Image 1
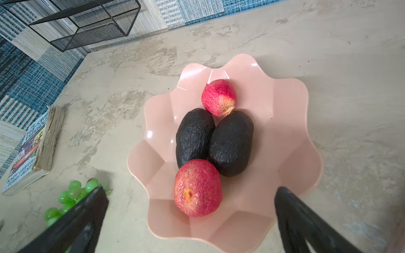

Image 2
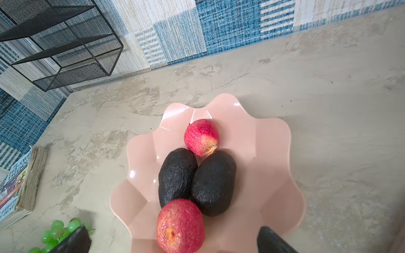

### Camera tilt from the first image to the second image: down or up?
up

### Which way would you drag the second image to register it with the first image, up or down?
up

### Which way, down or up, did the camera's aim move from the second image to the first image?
down

